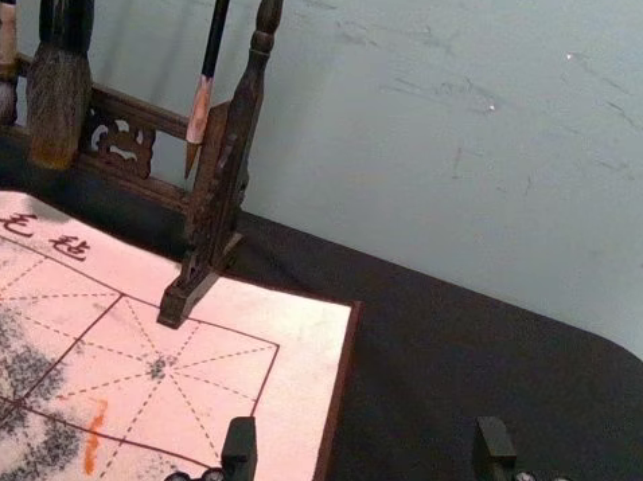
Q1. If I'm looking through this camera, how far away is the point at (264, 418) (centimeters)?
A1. around 27.2 cm

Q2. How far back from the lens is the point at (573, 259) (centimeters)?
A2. around 44.3 cm

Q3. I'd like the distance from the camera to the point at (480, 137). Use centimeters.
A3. around 41.6 cm

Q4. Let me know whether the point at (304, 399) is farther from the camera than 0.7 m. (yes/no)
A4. no

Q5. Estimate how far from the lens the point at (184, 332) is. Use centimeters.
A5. around 31.4 cm

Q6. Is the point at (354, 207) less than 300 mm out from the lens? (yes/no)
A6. no

